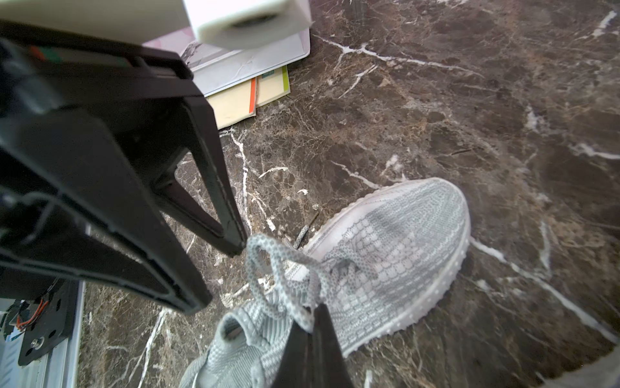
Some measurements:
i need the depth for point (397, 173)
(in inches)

8.8 inches

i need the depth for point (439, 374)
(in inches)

5.8 inches

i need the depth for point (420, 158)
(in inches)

8.7 inches

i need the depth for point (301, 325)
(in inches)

3.1 inches

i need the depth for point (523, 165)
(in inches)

7.4 inches

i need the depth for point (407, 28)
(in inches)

12.6 inches

